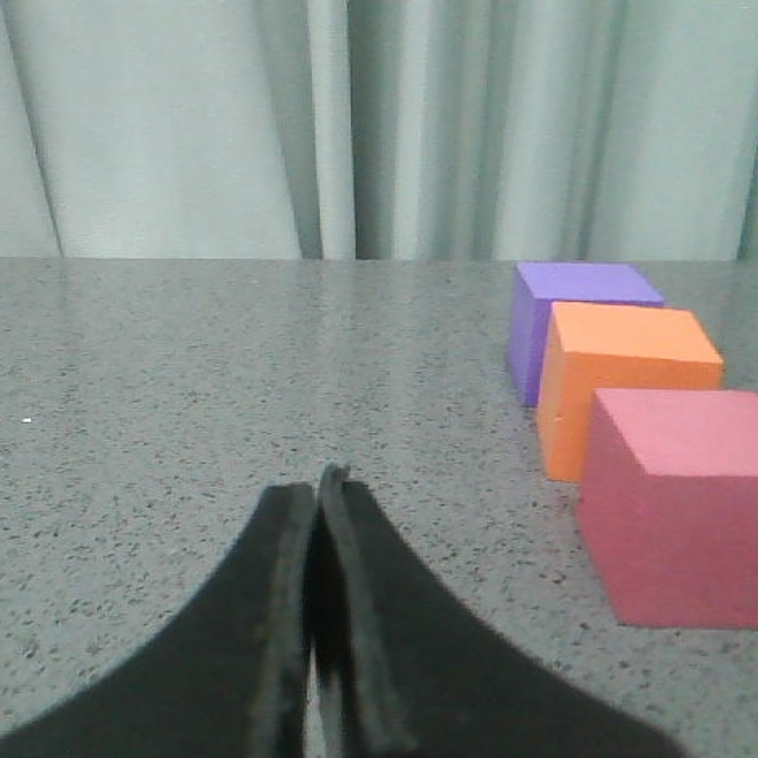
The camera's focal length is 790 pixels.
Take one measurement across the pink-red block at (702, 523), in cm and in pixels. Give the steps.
Physical size ~ 8.0 cm
Edge pixels: (700, 625), (706, 391)
Size in pixels = sqrt((706 - 700)**2 + (625 - 391)**2) = 234 px
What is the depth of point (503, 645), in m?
0.074
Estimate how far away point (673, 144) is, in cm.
61.5
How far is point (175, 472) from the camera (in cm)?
35.1
